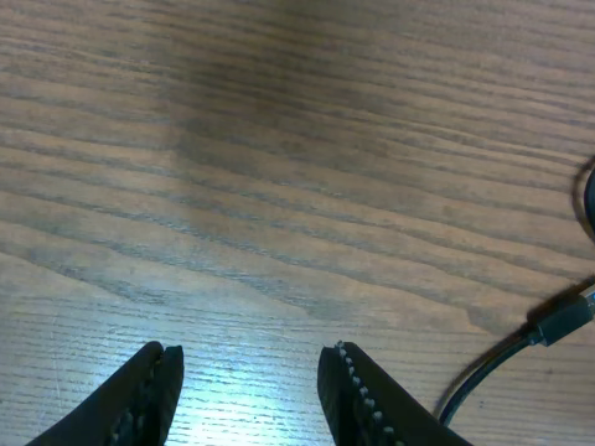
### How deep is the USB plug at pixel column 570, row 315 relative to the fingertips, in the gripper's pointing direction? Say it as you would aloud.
Three inches.

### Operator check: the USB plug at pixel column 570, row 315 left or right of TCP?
Right.

